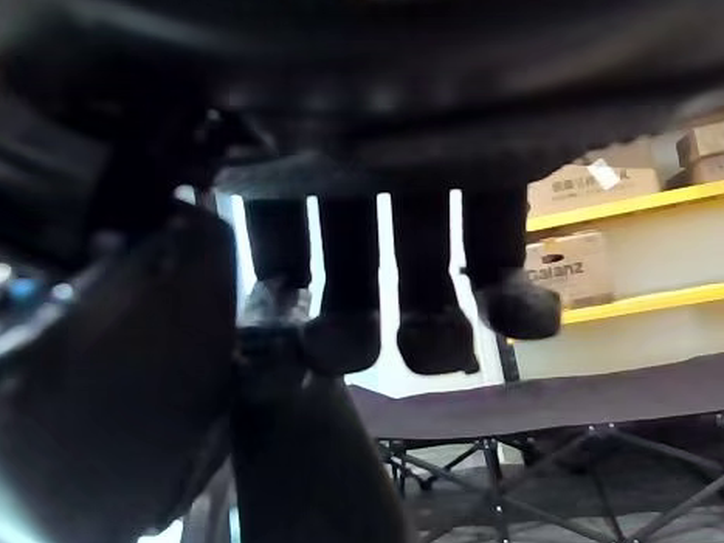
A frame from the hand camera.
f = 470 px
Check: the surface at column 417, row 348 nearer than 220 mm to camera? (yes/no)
Yes.
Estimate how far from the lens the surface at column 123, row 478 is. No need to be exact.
60 mm.
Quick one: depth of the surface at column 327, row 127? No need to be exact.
57 mm.
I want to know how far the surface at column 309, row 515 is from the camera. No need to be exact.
72 mm.
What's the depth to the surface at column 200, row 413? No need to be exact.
69 mm.
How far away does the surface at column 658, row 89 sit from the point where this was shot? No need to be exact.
57 mm.
